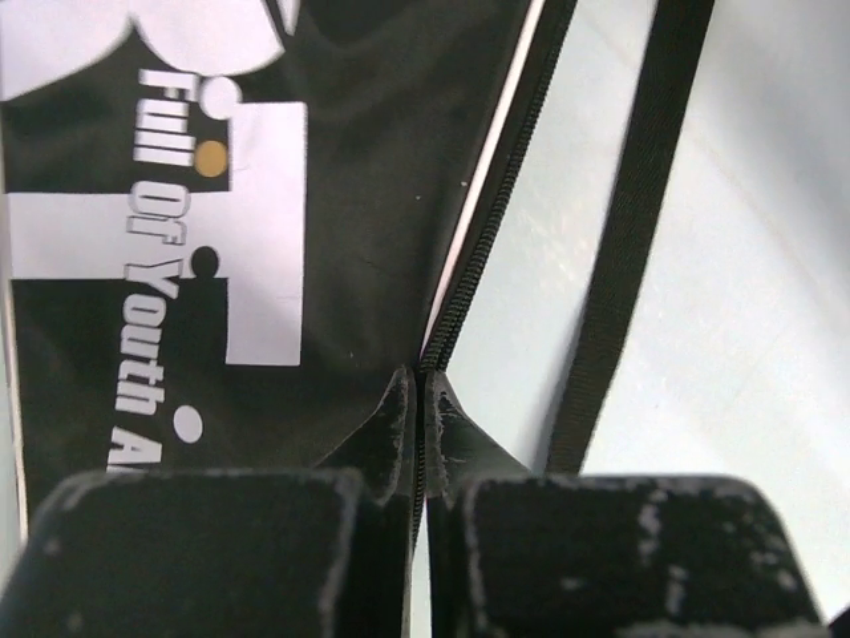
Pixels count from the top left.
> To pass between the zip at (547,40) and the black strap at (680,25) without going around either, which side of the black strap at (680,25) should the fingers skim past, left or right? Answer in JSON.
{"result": "left"}
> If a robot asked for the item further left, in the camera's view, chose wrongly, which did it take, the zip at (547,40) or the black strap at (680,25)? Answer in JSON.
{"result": "the black strap"}
